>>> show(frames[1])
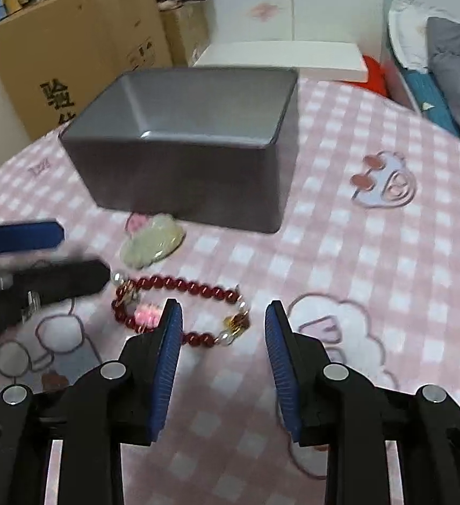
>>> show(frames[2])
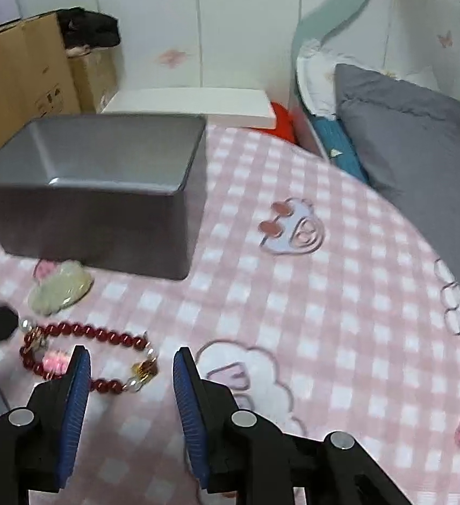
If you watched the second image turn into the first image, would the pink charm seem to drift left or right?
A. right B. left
A. right
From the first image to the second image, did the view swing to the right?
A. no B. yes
B. yes
